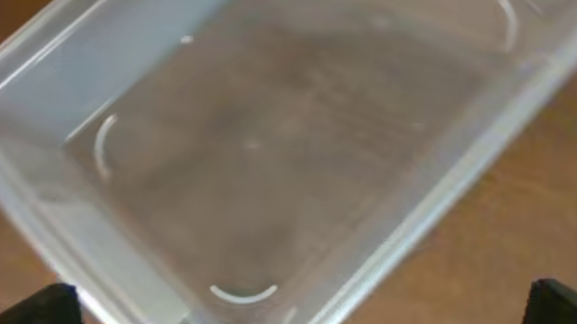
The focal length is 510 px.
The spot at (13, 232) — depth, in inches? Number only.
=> 12.1
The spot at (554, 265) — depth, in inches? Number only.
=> 12.4
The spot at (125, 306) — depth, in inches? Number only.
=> 8.2
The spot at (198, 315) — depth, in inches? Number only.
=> 11.9
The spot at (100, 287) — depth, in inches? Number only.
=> 8.2
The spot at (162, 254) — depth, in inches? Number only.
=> 12.1
